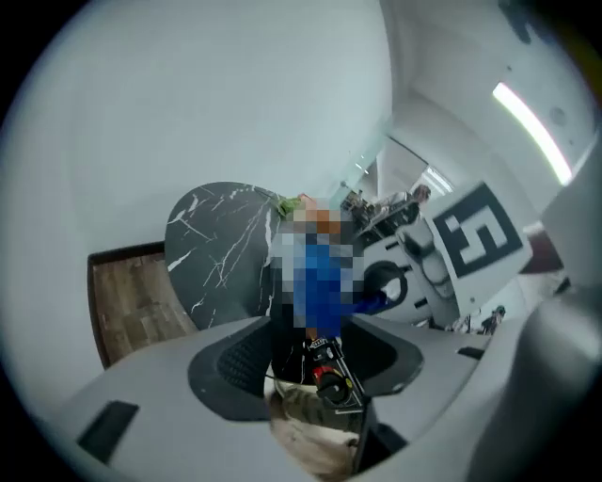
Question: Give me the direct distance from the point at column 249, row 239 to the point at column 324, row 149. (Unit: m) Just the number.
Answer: 1.329

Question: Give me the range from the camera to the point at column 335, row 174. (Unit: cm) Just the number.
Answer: 172.1

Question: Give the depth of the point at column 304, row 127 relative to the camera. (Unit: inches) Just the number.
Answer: 35.9

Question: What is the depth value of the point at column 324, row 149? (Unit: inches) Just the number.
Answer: 48.6

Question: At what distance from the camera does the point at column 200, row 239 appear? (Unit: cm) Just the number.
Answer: 24.3

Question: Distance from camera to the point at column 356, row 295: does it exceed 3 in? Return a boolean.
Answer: true

